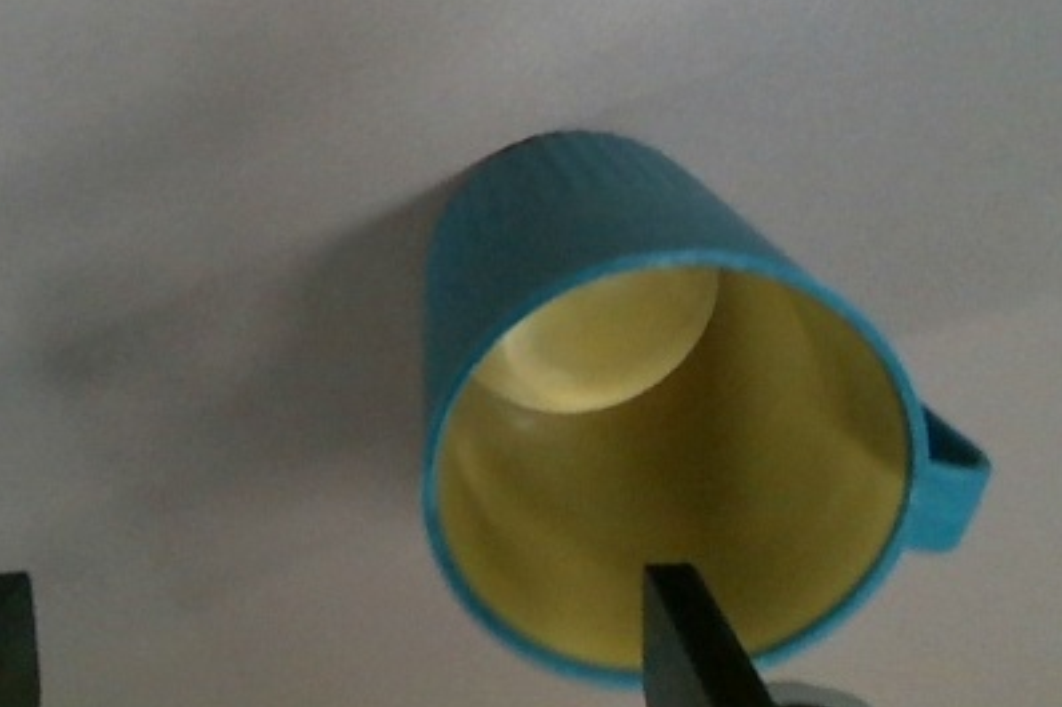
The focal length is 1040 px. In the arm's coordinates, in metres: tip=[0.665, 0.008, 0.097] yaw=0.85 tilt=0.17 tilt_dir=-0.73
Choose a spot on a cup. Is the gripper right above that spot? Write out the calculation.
Cup: at (652, 390)
Spot straight below the gripper: (365, 328)
Gap right in the image ≈ 0.073 m
Gap up in the image ≈ -0.017 m
Image right, in the arm's axes = (cos(yaw), sin(yaw)) = (cos(0.85), sin(0.85)) = (0.660, 0.751)
Image up, in the arm's axes = (-sin(yaw), cos(yaw)) = (-0.751, 0.660)
Move = gap right × image right + gap up × image up = 0.073 × (0.660, 0.751) + (-0.017) × (-0.751, 0.660) = (0.061, 0.044) m
New position = tip + move = (0.665, 0.008) + (0.061, 0.044) = (0.726, 0.052) m
Length of the move = √(0.061² + 0.044²) = 0.075 m
Lined up (within 0.02 m)? 0.075 ≥ 0.02, so no
